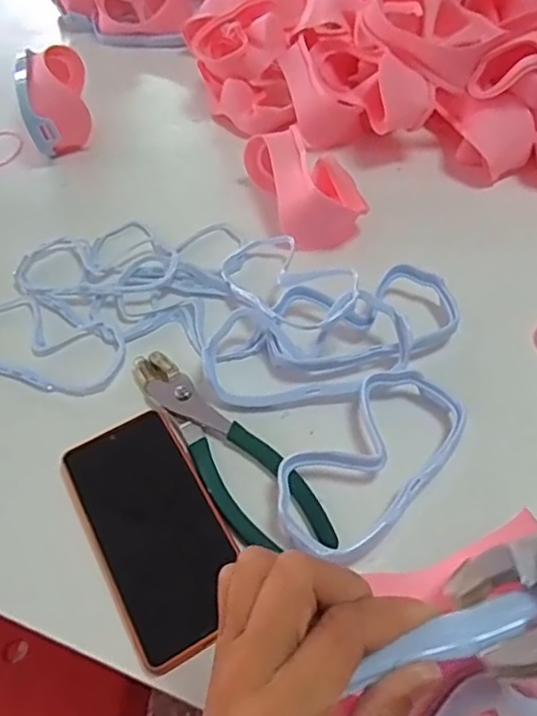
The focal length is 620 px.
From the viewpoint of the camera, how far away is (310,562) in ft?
0.735

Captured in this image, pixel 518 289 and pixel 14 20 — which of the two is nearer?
pixel 518 289

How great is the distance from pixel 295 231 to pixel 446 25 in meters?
0.279

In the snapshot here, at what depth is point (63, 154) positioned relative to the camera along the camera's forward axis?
0.698 meters

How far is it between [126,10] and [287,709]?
938 millimetres

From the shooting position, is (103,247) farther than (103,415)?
Yes

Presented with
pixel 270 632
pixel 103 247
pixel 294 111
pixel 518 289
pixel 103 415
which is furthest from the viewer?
pixel 294 111

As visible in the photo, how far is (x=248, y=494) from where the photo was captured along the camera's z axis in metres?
0.421

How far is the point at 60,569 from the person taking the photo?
444mm

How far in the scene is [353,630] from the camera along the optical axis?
214 mm

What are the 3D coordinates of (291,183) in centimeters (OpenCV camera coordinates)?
(2.0, -15.5, 54.5)

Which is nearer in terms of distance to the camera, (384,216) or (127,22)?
(384,216)

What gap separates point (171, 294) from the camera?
547 millimetres

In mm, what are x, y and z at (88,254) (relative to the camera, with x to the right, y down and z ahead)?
(-168, -96, 576)

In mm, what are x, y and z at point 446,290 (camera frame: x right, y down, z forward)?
(142, -55, 494)

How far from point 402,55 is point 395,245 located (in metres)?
0.198

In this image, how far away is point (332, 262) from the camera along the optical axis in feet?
1.839

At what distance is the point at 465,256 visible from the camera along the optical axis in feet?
1.770

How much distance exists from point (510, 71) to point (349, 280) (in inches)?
10.71

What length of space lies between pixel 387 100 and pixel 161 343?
0.314m

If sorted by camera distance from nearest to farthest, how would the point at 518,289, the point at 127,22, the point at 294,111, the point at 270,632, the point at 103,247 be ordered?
the point at 270,632
the point at 518,289
the point at 103,247
the point at 294,111
the point at 127,22

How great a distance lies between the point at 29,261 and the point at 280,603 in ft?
1.492

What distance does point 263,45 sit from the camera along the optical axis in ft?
2.200
